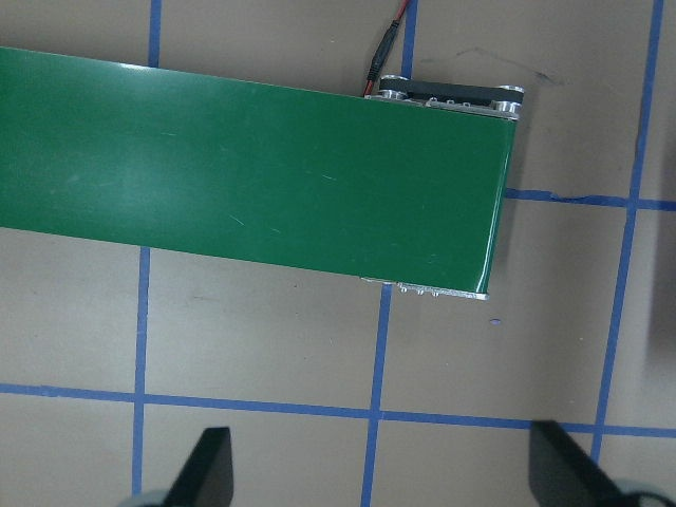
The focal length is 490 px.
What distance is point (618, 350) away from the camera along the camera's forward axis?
50.4 cm

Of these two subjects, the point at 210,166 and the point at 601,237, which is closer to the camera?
the point at 210,166

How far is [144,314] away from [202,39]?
0.903 feet

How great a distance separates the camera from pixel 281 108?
40.9 cm

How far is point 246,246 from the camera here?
16.56 inches

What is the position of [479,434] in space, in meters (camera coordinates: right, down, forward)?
(0.142, 0.194, 0.513)

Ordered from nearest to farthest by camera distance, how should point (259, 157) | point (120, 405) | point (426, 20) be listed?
point (259, 157)
point (426, 20)
point (120, 405)

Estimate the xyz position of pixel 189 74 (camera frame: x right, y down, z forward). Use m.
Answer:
(-0.129, -0.147, 0.406)

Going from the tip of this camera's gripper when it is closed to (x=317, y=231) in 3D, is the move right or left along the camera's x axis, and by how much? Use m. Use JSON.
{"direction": "left", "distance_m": 0.034}

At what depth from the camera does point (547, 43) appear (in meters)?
0.468

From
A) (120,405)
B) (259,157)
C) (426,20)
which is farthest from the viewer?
(120,405)

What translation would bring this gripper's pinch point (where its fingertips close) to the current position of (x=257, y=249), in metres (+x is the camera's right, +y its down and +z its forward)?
(-0.086, -0.060, 0.261)

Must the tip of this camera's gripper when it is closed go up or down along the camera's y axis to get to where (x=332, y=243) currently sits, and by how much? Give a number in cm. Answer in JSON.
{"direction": "up", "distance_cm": 6.6}

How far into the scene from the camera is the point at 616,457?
20.40 inches

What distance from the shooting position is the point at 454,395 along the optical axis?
50.8 centimetres

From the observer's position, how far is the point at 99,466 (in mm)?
512

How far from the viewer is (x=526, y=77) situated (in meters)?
0.471

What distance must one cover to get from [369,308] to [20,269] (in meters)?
0.351

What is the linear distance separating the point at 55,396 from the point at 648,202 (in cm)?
63.5

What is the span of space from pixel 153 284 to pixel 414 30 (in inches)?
14.04

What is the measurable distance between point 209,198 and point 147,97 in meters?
0.097

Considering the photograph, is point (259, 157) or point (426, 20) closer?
point (259, 157)

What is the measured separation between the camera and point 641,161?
18.97 inches

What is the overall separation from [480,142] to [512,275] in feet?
0.502

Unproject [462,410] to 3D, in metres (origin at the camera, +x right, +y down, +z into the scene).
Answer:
(0.123, 0.167, 0.510)

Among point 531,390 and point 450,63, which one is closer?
point 450,63

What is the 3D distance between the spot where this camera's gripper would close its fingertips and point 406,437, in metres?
0.382
